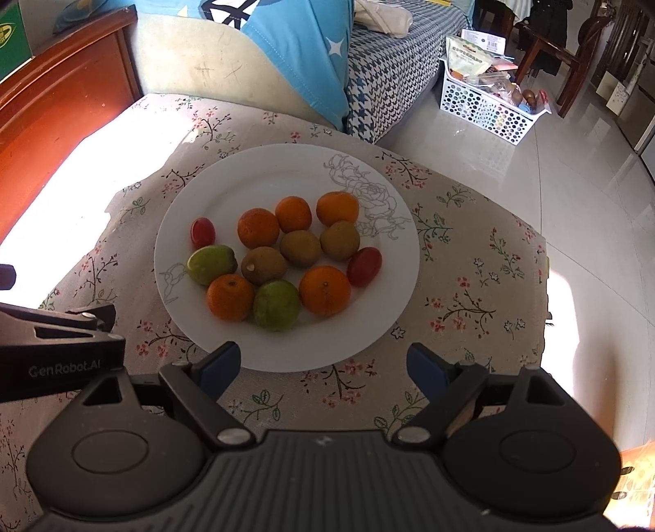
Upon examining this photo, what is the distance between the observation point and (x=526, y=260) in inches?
9.78

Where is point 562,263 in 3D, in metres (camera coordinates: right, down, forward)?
(0.679, -0.033, 0.670)

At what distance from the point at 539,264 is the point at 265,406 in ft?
0.914

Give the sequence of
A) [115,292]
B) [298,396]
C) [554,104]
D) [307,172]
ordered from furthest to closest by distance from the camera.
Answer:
[554,104] > [307,172] > [115,292] > [298,396]

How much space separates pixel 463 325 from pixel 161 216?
0.902ft

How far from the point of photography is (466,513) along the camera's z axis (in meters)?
0.033

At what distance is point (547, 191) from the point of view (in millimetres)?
823

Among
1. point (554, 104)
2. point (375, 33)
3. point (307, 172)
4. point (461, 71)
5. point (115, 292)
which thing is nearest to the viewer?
point (115, 292)

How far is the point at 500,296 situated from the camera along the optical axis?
0.227 metres

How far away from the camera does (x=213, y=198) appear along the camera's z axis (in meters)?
0.245

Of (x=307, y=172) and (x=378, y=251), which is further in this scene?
(x=307, y=172)

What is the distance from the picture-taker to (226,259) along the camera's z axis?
7.93 inches

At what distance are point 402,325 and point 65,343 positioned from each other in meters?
0.201

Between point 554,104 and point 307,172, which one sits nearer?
point 307,172

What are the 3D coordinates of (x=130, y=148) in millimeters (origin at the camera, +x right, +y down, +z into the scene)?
(-234, -154, 293)

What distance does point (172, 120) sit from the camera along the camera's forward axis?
314mm

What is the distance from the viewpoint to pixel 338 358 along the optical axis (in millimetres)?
185

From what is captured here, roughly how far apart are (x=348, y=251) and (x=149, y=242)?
6.72 inches

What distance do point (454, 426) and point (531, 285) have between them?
0.790 ft

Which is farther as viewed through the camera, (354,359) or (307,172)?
(307,172)

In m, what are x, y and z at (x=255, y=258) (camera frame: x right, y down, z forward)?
(-0.045, -0.011, 0.198)

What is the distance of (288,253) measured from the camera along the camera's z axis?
0.685ft

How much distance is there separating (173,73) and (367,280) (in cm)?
38.2
